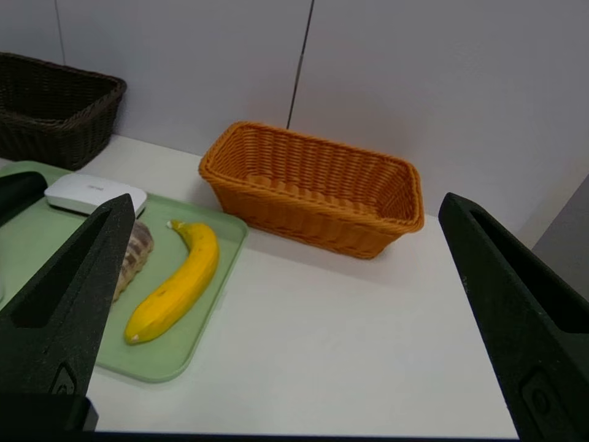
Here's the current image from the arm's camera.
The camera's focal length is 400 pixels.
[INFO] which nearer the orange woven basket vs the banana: The banana
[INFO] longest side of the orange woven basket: 0.283 meters
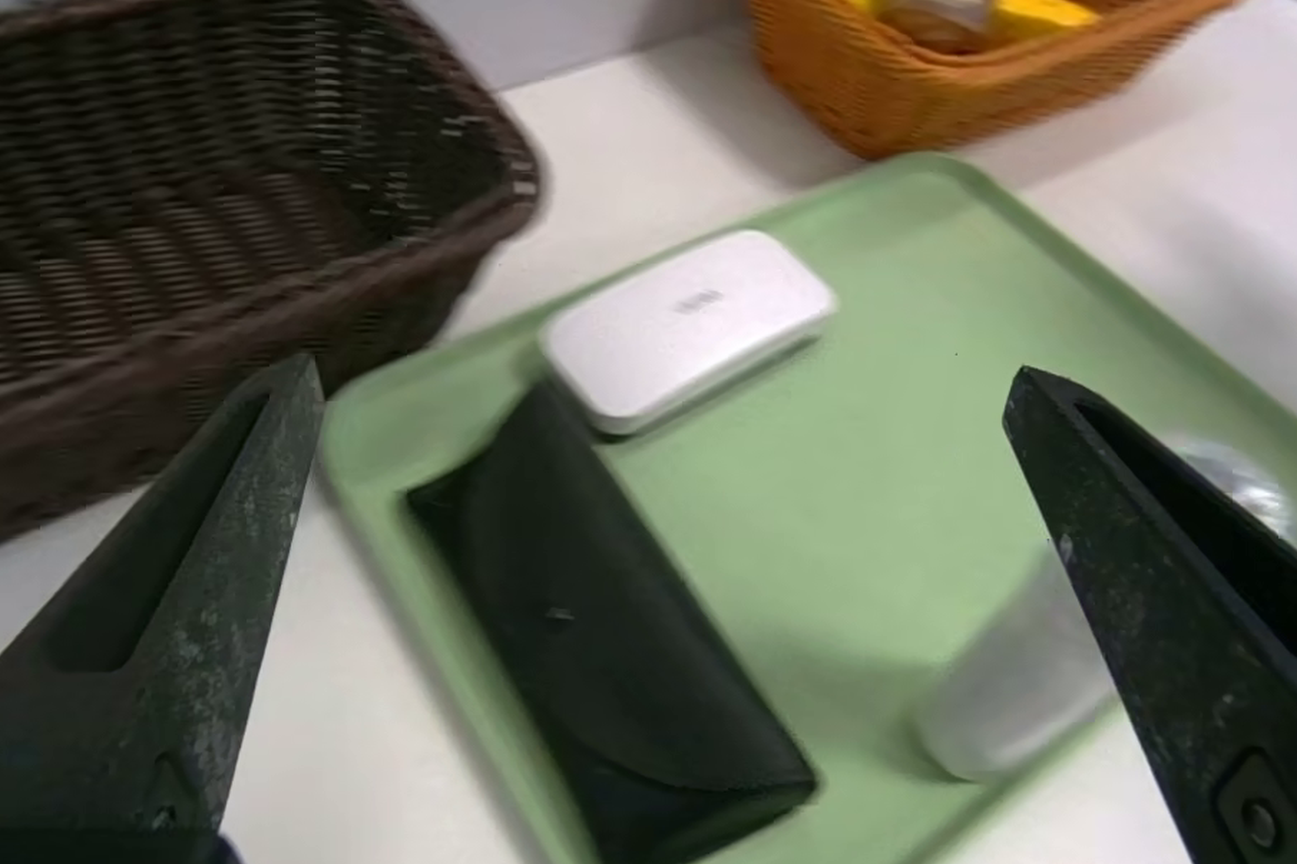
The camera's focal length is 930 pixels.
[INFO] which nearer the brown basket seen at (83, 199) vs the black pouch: The black pouch
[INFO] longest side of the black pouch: 0.154 meters
